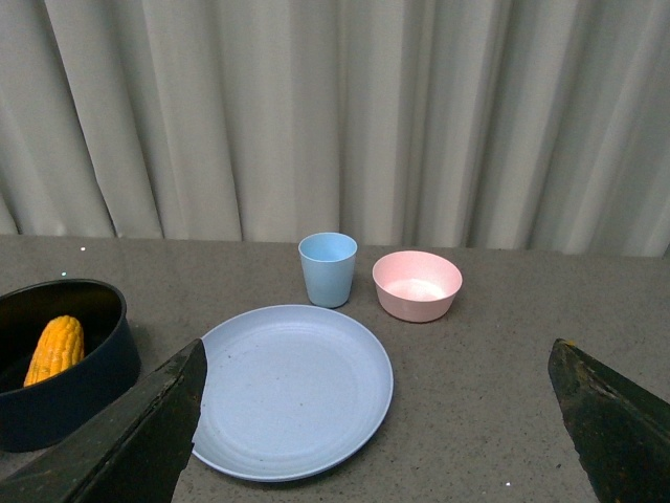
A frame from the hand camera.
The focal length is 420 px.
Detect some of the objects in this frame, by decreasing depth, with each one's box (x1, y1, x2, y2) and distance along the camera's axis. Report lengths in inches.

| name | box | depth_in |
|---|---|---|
| gray curtain | [0, 0, 670, 257] | 24.8 |
| pink bowl | [373, 250, 463, 323] | 23.9 |
| blue cup | [298, 233, 357, 308] | 23.1 |
| light blue plate | [193, 305, 394, 482] | 17.2 |
| yellow corn cob | [24, 315, 84, 387] | 17.2 |
| black round pot | [0, 279, 140, 452] | 14.4 |

